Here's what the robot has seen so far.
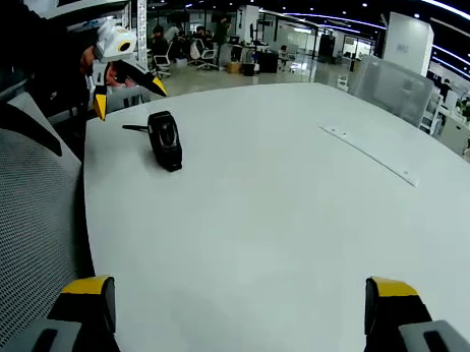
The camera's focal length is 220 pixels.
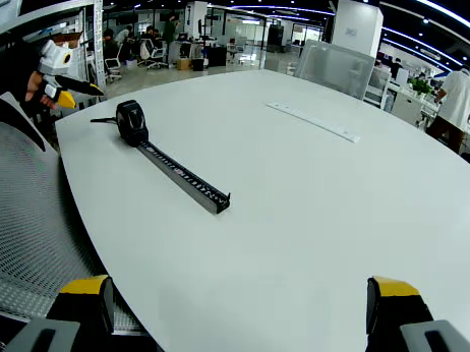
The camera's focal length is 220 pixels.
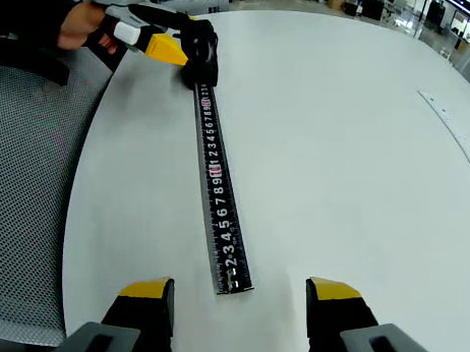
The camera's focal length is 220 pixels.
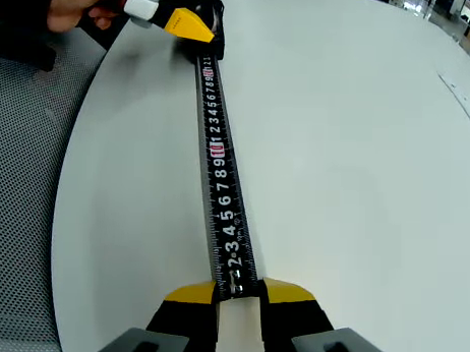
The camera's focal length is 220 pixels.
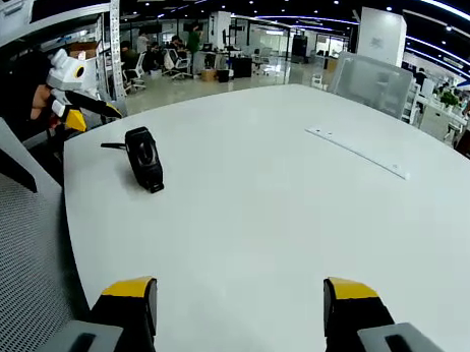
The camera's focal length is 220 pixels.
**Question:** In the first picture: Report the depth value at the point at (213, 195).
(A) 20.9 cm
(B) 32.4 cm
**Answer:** (B)

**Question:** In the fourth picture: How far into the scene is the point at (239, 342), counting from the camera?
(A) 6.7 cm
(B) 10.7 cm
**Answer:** (B)

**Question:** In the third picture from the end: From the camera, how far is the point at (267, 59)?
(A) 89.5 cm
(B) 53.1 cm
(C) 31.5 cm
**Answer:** (C)

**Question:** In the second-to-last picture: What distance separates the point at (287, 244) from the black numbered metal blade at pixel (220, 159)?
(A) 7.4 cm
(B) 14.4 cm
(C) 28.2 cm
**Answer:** (A)

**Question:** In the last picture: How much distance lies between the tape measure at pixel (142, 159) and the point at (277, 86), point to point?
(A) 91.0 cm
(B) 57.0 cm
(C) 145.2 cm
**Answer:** (A)

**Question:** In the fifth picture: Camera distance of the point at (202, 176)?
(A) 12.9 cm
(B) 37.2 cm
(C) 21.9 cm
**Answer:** (B)

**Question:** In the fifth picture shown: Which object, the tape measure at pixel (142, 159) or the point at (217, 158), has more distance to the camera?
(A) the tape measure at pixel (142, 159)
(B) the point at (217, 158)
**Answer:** (B)

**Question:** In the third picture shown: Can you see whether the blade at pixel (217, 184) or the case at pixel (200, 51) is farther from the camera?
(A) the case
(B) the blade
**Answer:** (A)

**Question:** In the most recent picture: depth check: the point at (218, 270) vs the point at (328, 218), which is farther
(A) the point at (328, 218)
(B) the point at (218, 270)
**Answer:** (A)

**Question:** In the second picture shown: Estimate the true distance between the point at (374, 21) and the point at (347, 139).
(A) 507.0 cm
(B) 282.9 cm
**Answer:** (A)

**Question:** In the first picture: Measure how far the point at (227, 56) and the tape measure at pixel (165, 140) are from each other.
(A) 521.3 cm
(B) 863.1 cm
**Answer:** (A)

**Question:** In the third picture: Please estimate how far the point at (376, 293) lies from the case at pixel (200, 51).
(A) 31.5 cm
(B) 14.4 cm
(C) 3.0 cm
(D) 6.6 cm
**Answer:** (A)

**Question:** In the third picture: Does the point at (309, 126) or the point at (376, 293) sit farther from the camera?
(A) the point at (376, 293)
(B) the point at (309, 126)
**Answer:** (B)

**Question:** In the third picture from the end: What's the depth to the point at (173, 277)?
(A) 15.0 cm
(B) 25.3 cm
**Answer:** (A)

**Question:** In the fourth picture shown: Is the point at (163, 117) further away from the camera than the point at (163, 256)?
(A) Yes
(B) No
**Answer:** (A)

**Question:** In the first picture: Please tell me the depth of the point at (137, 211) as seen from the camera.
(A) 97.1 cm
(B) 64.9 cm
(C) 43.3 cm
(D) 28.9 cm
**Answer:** (D)

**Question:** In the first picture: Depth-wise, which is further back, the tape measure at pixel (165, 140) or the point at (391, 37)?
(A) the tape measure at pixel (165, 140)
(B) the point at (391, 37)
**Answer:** (B)

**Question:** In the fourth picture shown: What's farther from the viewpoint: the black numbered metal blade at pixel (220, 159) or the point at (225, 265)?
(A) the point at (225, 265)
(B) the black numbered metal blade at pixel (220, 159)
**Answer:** (B)

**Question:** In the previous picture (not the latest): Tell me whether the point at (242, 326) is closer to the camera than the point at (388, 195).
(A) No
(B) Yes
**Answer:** (B)

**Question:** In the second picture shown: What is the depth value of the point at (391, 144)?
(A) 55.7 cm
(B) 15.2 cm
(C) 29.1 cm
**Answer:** (A)

